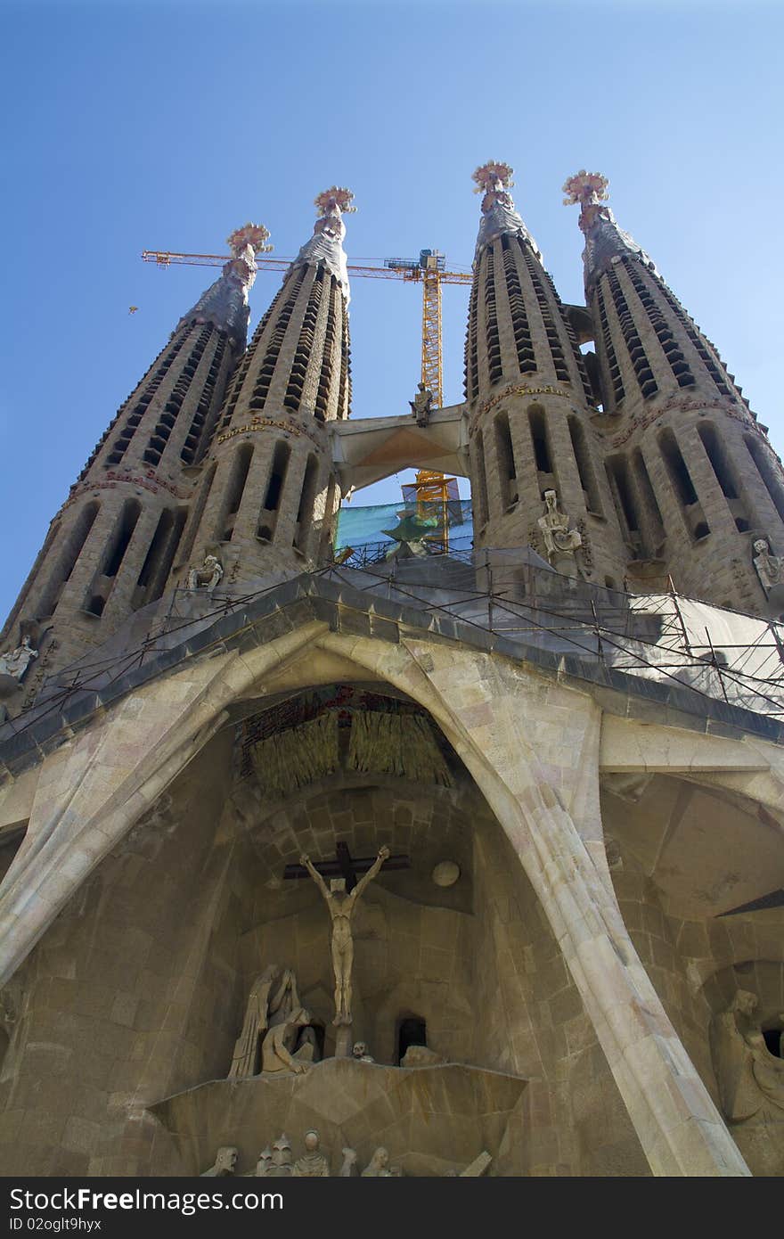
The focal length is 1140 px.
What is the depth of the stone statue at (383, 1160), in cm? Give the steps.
Edge pixels: (360, 1173), (400, 1173)
Actual size ~ 37.1 cm
Size in the image = 400 - 360 = 40 px
Distance = focal length * actual size / size in the image = 1140 * 37.1 / 40 = 1057.3 cm
